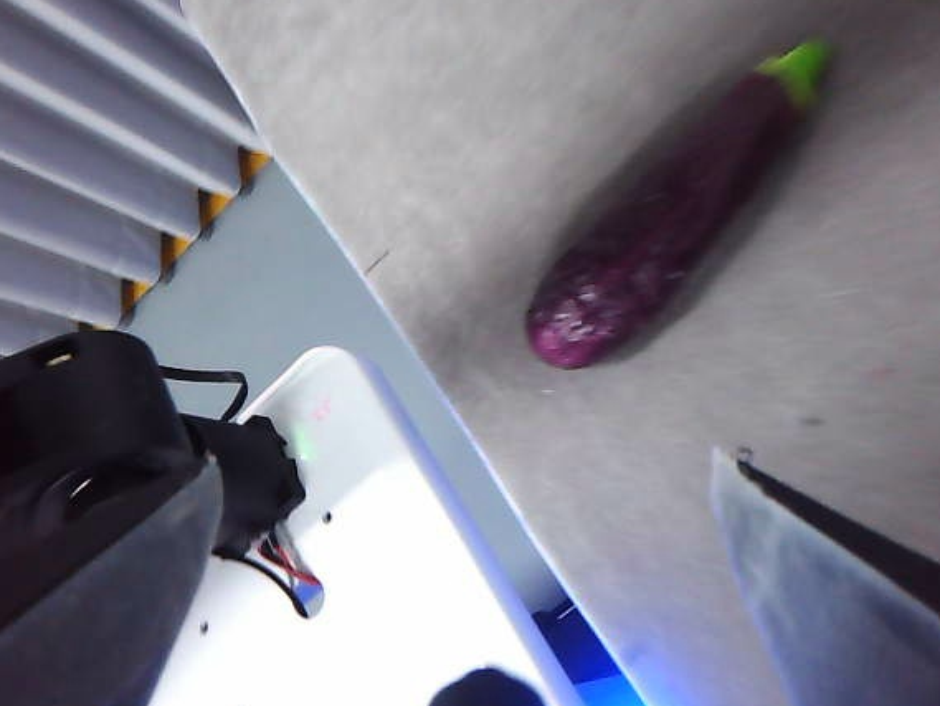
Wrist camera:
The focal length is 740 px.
Which sits closer to the camera, the eggplant or the grey table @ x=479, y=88, in this frame?
A) the grey table
B) the eggplant
Answer:
B) the eggplant
For my lab report, what is the width of the eggplant?
A) 0.037 m
B) 0.078 m
C) 0.018 m
Answer:
A) 0.037 m
how long the eggplant is?
A) 0.163 m
B) 0.091 m
Answer:
A) 0.163 m
How far does the eggplant @ x=661, y=210 sit from the grey table?
A) 0.142 m
B) 0.271 m
Answer:
A) 0.142 m
